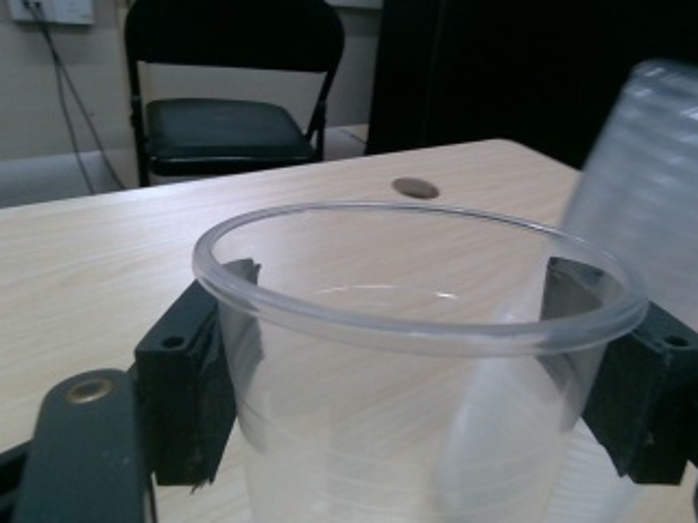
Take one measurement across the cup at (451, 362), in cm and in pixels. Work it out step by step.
True size: about 5.3 cm
Opposite edges: (230, 362), (592, 362)
Size in pixels = 592 - 230 = 362 px
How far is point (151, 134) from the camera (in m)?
1.080
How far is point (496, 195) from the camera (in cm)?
49.7
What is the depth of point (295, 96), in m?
1.532
